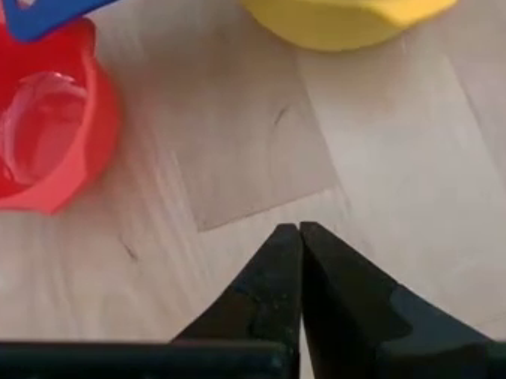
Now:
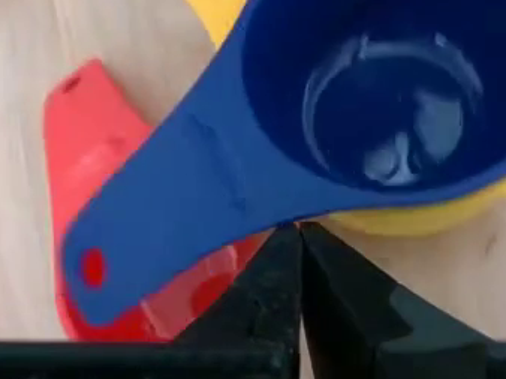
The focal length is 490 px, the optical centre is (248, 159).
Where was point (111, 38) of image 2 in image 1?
out of view
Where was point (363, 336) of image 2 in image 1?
on the gripper
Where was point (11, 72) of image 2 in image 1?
out of view
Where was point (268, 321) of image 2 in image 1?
on the gripper
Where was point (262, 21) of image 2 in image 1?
out of view
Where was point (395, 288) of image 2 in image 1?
on the gripper
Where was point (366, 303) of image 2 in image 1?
on the gripper
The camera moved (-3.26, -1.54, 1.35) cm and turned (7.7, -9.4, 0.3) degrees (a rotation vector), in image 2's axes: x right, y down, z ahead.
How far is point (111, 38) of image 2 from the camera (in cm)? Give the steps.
Match in image 1: out of view, so can't triangulate
Depth: about 20.2 cm
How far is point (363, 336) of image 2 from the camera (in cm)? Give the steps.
Match in image 1: it moves with the camera, so can't triangulate
Depth: about 6.2 cm
